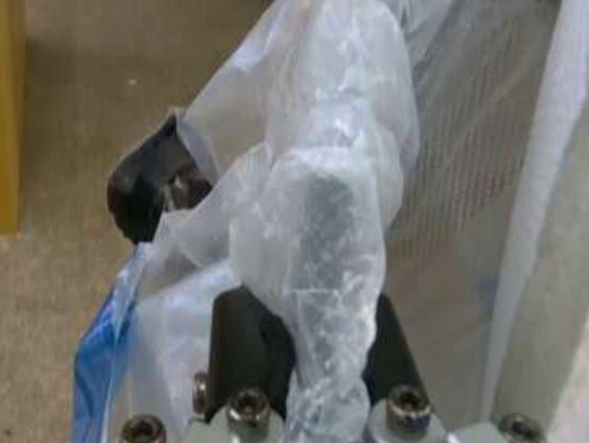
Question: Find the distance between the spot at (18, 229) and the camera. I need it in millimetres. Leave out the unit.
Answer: 596

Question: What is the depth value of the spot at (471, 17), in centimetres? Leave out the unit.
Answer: 15.9

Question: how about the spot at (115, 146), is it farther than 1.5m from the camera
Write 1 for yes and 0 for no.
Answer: 0

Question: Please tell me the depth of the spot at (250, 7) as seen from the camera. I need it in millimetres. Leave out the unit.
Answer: 1173

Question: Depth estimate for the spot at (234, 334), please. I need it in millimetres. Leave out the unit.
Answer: 115

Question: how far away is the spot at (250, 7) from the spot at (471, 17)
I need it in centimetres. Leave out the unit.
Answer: 106.9

